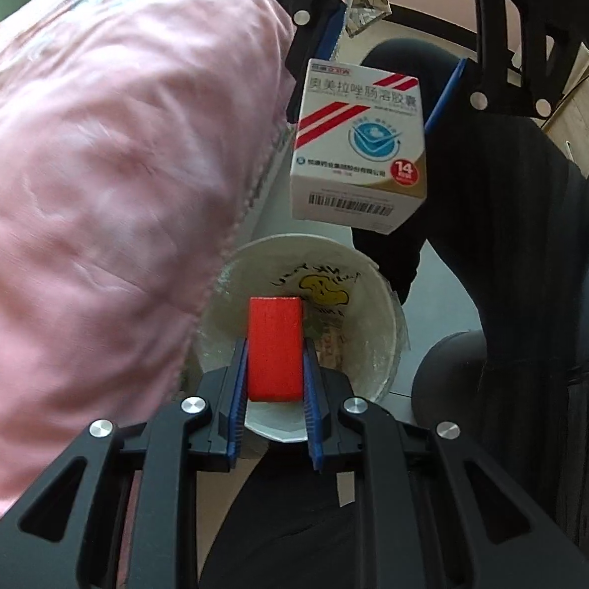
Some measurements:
Question: Jaw opening for the red block at pixel (275, 318), in centimeters? A rough figure will do.
Answer: 2

Question: Checking: how far is the red block at pixel (275, 318) from my camera right now, in centimeters? A rough figure will do.
Answer: 11

